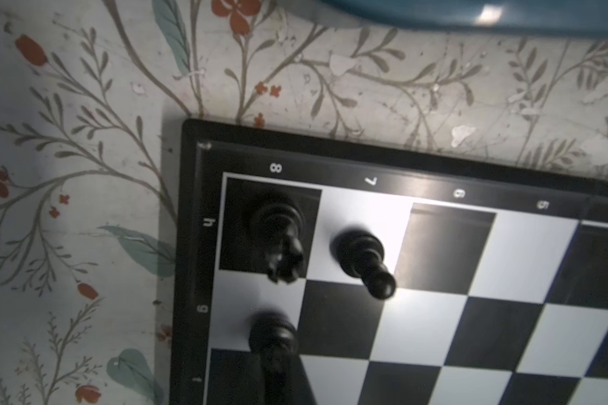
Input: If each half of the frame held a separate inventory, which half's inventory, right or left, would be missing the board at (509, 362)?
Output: left
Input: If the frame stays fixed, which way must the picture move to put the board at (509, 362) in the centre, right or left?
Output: left
